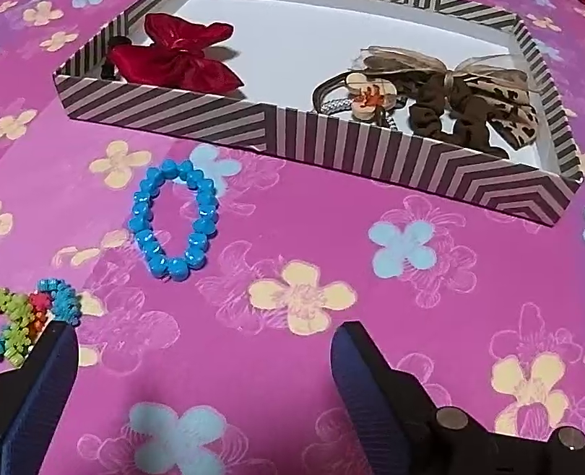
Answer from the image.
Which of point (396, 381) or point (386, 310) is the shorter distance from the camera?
point (396, 381)

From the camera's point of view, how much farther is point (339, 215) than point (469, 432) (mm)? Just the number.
156

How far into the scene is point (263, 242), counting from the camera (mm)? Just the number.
219

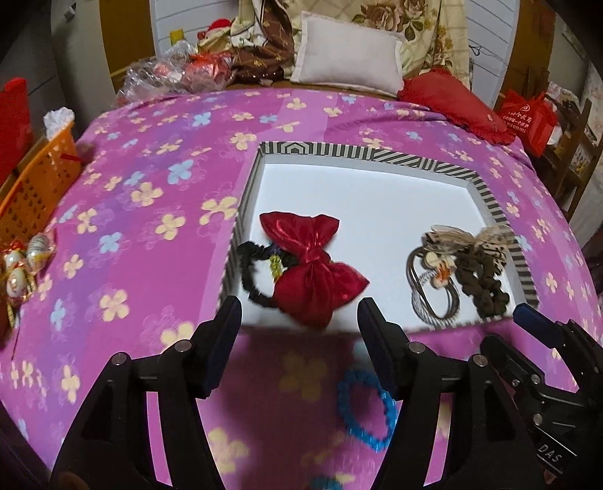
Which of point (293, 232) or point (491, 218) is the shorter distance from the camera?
point (293, 232)

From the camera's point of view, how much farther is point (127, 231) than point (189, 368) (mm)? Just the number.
166

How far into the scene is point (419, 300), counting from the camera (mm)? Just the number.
194

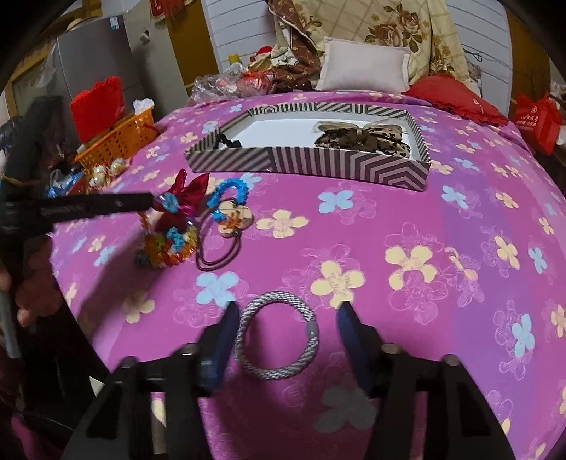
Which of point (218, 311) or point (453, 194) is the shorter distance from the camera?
point (218, 311)

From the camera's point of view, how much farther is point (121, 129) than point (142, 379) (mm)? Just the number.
390

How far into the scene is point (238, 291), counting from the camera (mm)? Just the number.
161

